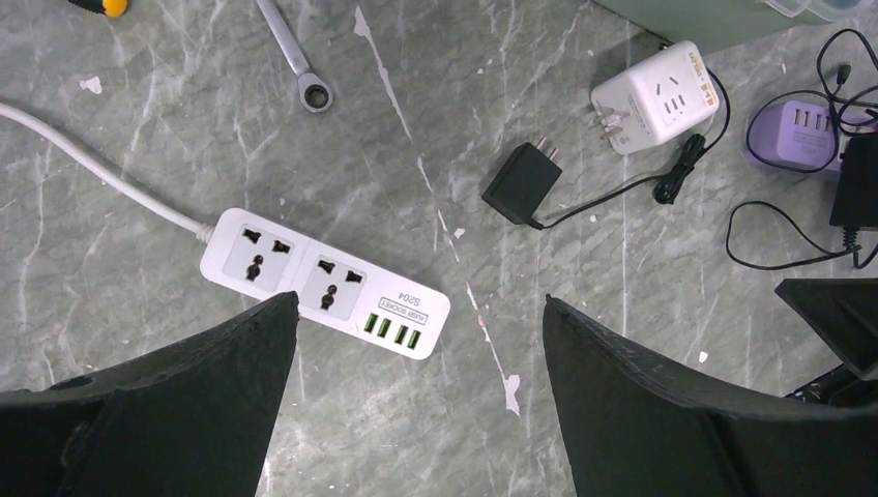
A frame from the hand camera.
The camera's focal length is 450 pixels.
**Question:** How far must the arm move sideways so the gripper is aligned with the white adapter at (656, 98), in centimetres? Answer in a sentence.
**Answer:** Taken left-right from the claw, the white adapter at (656, 98) is located 15.3 cm right.

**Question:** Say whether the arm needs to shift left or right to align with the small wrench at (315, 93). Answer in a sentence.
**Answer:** To line up with the small wrench at (315, 93), the gripper must shift left.

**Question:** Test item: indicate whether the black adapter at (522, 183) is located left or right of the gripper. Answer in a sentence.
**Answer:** With respect to the fingers, the black adapter at (522, 183) is located on the right.

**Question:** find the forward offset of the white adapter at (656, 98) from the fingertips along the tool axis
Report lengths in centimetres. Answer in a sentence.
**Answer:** The along-axis distance from the fingertips to the white adapter at (656, 98) works out to 19.1 cm.

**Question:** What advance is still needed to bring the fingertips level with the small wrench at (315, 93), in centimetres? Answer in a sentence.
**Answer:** Projected onto the approach axis, the distance from the fingertips to the small wrench at (315, 93) comes to 19.9 cm.

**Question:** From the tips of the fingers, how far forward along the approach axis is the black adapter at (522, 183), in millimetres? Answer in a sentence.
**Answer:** For the fingertips to be even with the black adapter at (522, 183), the arm must advance 158 mm.

